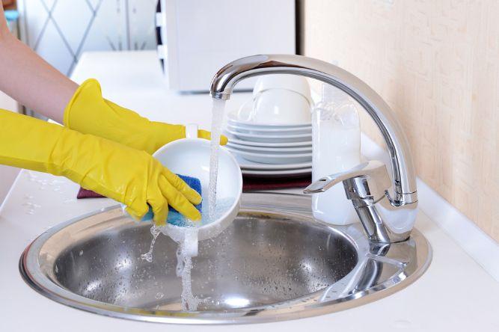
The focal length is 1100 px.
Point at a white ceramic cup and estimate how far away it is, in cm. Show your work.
Location: (199, 167)
Edges: (185, 125), (220, 232)
Size in pixels = √((220 − 185)² + (232 − 125)²) = 113 px
True size ≈ 17.1 cm
Distance = focal length × true size ÷ size in pixels = 1100 × 17.1 ÷ 113 = 166.5 cm
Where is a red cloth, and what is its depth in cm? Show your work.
Location: (247, 186)
Edges: (76, 195), (310, 182)
Size in pixels = √((310 − 76)² + (195 − 182)²) = 234 px
True size ≈ 40.2 cm
Distance = focal length × true size ÷ size in pixels = 1100 × 40.2 ÷ 234 = 189.0 cm
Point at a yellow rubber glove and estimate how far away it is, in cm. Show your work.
Location: (119, 122)
Edges: (66, 105), (224, 144)
Size in pixels = √((224 − 66)² + (144 − 105)²) = 163 px
True size ≈ 27.0 cm
Distance = focal length × true size ÷ size in pixels = 1100 × 27.0 ÷ 163 = 182.2 cm
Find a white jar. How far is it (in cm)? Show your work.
Location: (334, 153)
Edges: (333, 223), (334, 87)
Size in pixels = √((334 − 333)² + (223 − 87)²) = 136 px
True size ≈ 20.8 cm
Distance = focal length × true size ÷ size in pixels = 1100 × 20.8 ÷ 136 = 168.2 cm
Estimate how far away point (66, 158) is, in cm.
161.2
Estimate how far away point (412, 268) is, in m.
1.496
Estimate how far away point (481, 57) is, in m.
1.509
